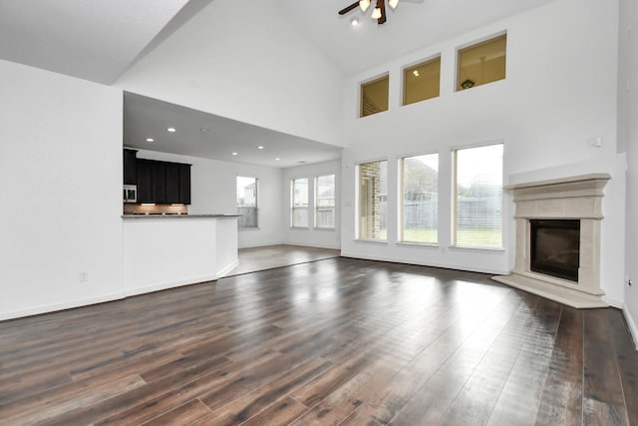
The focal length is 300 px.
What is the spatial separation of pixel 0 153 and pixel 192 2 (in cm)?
265

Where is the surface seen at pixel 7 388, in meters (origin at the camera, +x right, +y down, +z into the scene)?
(-1.97, 1.11, 1.88)

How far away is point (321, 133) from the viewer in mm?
6797

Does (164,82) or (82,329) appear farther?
(164,82)

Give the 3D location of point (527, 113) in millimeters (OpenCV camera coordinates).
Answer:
(3416, -1631, 4863)

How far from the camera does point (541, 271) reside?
14.6ft

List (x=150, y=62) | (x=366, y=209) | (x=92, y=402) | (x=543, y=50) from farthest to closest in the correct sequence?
(x=366, y=209)
(x=543, y=50)
(x=150, y=62)
(x=92, y=402)

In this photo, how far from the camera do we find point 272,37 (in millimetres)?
5625

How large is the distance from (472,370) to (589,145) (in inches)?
165

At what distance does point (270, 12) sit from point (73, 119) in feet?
12.7

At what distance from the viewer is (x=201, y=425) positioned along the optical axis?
59.5 inches

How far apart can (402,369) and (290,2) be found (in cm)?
639

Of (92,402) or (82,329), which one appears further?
(82,329)

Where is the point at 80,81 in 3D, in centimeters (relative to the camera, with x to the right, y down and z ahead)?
(-283, -156, 353)

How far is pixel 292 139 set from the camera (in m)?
6.39

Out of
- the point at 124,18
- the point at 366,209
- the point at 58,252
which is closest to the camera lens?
the point at 124,18

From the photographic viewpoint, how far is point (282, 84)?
5.86 m

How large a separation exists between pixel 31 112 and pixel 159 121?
1.96 m

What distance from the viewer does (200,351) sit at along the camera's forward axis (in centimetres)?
235

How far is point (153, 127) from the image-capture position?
5.46 meters

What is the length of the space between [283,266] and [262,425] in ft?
15.0

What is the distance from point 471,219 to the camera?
5.56m

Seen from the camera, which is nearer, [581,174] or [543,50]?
[581,174]
